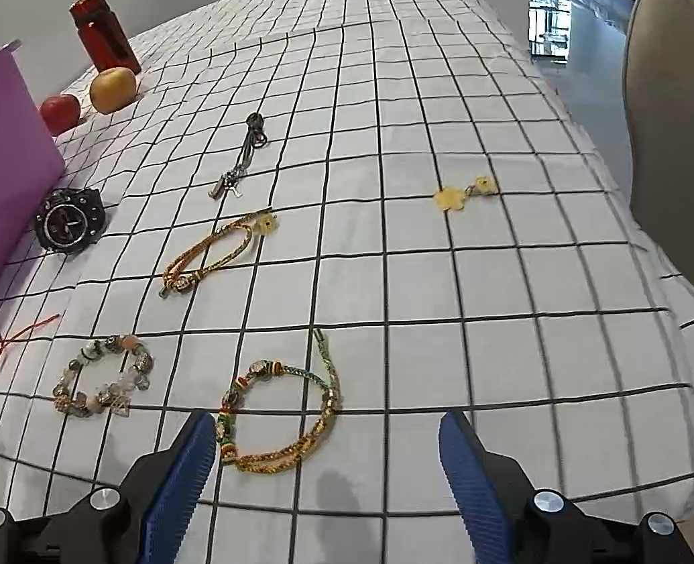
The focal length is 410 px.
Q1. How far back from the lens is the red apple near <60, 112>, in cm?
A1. Depth: 47.2cm.

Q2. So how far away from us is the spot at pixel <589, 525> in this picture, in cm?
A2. I'd estimate 6.0cm.

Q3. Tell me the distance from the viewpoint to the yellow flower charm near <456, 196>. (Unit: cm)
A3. Roughly 25.6cm from the viewpoint.

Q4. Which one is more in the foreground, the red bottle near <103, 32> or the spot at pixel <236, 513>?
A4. It's the spot at pixel <236, 513>.

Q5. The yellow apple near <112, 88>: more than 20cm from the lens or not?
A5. yep

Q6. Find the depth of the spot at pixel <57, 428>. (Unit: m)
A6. I'd say 0.196m.

